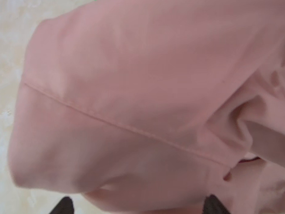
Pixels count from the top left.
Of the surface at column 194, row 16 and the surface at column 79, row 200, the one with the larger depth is the surface at column 79, row 200.
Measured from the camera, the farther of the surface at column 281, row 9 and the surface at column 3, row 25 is the surface at column 3, row 25.
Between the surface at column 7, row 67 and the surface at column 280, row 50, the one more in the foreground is the surface at column 280, row 50.
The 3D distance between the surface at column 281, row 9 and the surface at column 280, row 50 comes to 2cm.
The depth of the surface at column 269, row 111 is 10cm.
